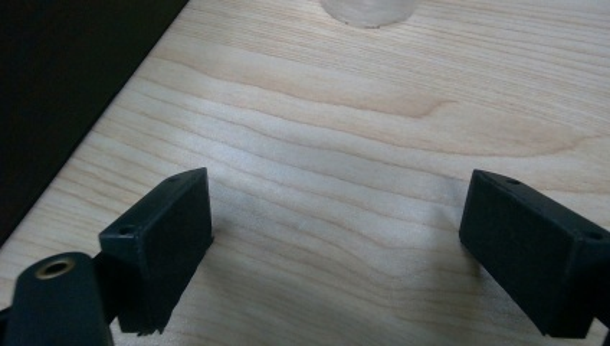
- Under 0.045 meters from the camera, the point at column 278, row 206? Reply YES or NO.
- NO.
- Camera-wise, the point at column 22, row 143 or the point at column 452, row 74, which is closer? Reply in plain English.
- The point at column 22, row 143 is the nearer one.
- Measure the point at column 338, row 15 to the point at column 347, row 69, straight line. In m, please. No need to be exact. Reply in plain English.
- It comes to 0.03 meters.
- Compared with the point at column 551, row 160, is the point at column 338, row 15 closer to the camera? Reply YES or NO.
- NO.
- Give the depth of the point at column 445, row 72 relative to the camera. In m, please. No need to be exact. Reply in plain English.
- I'd estimate 0.13 meters.
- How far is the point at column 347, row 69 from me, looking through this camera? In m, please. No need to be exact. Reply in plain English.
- Roughly 0.13 meters from the viewpoint.
